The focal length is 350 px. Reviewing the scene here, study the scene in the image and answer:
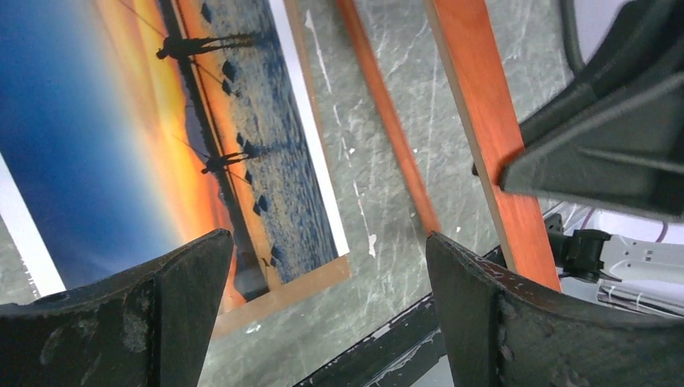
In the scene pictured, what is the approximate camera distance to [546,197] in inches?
6.23

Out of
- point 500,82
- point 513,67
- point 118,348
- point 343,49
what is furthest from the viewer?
point 513,67

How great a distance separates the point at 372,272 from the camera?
0.49 metres

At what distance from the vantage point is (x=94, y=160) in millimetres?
309

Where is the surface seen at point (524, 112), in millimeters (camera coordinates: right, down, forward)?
(349, -158, 657)

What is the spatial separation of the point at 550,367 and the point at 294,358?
421mm

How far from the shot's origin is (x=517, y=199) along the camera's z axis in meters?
0.17

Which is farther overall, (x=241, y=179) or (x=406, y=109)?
(x=406, y=109)

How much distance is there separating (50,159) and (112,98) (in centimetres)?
7.2

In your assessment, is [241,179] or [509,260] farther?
[241,179]

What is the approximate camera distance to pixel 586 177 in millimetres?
156

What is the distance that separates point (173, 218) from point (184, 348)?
0.27 m

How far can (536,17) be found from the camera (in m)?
0.66

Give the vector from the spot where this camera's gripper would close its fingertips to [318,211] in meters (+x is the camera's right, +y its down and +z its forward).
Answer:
(-0.022, 0.002, 0.281)

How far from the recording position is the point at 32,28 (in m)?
0.28

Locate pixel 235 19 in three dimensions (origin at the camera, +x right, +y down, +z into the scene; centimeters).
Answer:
(-11.1, -18.6, 36.6)

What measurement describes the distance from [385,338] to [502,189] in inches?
16.12

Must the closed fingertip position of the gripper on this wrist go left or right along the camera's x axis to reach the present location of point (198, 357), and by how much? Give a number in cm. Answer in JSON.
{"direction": "left", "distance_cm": 4.2}

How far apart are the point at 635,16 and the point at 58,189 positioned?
1.375 ft

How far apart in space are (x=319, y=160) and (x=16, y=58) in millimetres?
285

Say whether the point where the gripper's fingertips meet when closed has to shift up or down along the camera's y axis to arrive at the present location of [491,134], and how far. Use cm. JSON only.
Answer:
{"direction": "up", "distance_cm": 4.5}

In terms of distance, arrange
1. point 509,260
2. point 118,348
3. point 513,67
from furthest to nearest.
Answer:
point 513,67, point 509,260, point 118,348

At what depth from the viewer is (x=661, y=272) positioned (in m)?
0.49

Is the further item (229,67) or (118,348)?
(229,67)

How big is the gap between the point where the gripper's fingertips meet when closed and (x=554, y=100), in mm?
137

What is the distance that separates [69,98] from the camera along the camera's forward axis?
29.7 centimetres

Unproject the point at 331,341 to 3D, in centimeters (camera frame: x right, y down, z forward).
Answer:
(-1.3, 19.3, 46.1)
